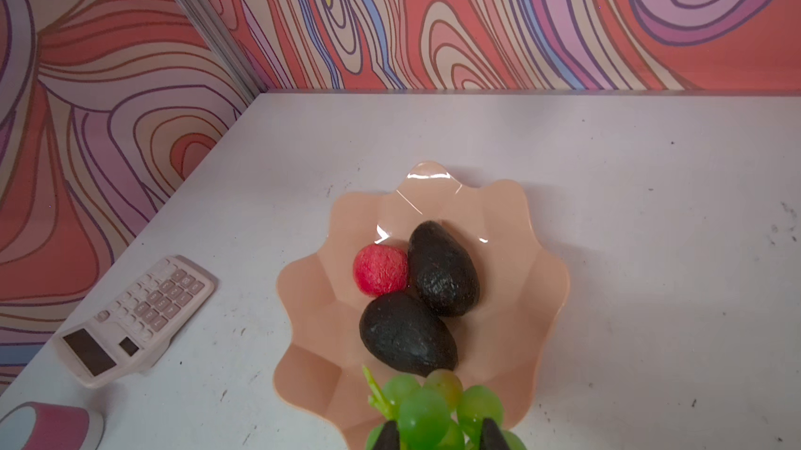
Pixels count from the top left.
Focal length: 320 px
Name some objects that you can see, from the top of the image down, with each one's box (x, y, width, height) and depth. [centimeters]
black avocado: [408, 221, 72, 96]; 27.2 cm
red round fruit: [353, 244, 55, 53]; 29.2 cm
white calculator: [54, 256, 161, 132]; 36.9 cm
black avocado: [359, 291, 99, 85]; 25.7 cm

